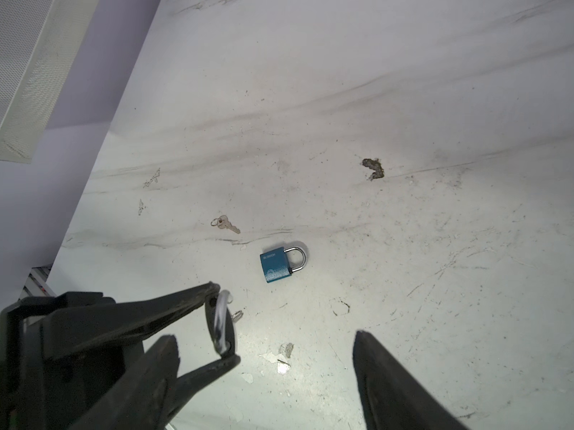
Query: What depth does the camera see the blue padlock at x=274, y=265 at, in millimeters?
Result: 324 mm or so.
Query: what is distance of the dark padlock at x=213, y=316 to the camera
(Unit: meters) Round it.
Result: Somewhere near 0.13 m.
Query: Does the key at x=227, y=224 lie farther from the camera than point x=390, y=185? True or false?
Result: True.
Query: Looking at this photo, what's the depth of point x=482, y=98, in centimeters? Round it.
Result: 30 cm, roughly.
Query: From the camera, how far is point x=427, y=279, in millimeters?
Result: Around 290 mm.
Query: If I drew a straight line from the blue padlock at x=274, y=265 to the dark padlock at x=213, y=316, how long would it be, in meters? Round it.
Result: It's about 0.20 m.
